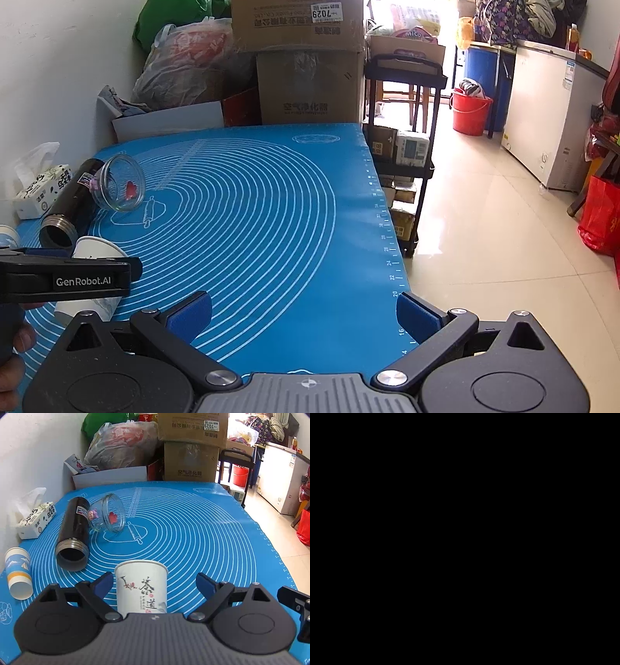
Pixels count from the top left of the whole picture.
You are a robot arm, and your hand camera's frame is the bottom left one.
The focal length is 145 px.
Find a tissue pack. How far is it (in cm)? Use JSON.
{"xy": [36, 519], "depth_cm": 29.3}
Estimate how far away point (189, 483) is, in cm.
53.0
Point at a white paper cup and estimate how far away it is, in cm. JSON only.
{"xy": [141, 587], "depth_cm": 13.6}
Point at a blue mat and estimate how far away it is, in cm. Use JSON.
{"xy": [194, 539], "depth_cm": 28.0}
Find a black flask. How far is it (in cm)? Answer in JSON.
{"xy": [74, 531], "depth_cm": 22.1}
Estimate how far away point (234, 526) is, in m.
0.31
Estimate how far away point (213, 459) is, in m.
0.52
